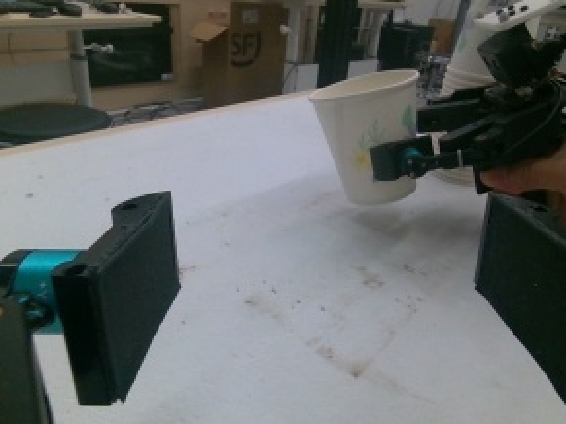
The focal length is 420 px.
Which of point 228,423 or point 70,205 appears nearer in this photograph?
point 228,423

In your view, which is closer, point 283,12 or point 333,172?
point 333,172

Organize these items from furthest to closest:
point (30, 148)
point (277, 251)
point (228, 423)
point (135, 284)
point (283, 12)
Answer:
1. point (283, 12)
2. point (30, 148)
3. point (277, 251)
4. point (228, 423)
5. point (135, 284)

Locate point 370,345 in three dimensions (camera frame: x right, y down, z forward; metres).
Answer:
(0.044, 0.067, 0.210)

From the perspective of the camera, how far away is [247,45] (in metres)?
2.457

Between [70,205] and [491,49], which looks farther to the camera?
[70,205]

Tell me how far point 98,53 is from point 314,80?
120.4 cm

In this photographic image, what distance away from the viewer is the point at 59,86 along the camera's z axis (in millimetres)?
1796

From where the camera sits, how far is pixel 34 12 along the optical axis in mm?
1295

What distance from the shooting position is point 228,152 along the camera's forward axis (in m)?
0.429

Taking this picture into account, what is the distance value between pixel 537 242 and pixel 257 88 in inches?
104.51

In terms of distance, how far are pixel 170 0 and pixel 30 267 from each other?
2774mm

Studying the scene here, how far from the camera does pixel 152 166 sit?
384 millimetres

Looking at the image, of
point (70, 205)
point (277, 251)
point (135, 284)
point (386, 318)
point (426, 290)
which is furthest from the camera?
point (70, 205)

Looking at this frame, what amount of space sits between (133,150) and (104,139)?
0.047 metres

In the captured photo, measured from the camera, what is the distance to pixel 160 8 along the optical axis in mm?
2466

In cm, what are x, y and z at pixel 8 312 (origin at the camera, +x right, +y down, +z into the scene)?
(-4.0, 1.5, 6.2)

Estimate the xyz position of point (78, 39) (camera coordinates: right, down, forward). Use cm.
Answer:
(-82.4, -69.6, 170.0)

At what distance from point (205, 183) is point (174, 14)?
2527mm

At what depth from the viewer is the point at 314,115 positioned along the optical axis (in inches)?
22.85

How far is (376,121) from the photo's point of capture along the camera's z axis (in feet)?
0.892

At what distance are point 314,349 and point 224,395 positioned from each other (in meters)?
0.049

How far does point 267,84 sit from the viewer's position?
8.668 ft
